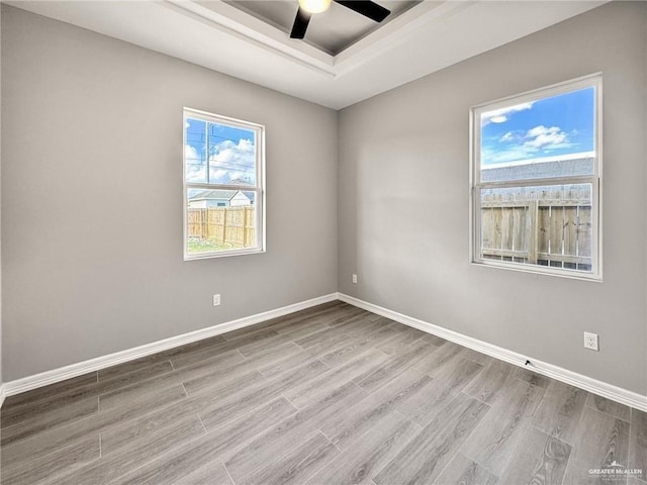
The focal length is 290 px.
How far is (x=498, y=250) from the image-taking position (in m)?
2.66

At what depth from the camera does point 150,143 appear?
258 centimetres

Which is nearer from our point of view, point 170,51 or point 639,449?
point 639,449

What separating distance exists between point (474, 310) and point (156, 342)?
9.87 ft

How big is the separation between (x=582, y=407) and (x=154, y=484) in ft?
8.52

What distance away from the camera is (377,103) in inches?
139

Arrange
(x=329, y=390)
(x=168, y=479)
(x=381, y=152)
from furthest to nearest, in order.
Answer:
(x=381, y=152) → (x=329, y=390) → (x=168, y=479)

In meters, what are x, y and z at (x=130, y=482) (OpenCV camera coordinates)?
(-0.94, 1.17, 1.41)

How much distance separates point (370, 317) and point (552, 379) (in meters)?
1.78

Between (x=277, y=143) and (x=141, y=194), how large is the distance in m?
1.58

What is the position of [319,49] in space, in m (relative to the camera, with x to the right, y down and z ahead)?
(-0.04, -1.93, 2.89)

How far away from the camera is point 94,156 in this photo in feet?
7.63

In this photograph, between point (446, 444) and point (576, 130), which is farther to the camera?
point (576, 130)

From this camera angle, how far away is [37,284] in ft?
7.07

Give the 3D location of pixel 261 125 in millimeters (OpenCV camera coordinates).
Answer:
(-708, -1330, 3301)

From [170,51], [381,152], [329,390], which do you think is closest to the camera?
[329,390]

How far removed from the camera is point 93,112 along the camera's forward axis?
7.57 feet

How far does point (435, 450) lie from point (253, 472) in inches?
38.8

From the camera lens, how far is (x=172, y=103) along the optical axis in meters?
2.68

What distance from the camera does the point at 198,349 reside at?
9.08 ft

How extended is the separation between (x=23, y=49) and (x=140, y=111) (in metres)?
0.74

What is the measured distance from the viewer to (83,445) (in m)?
1.64

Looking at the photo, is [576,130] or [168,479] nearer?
[168,479]
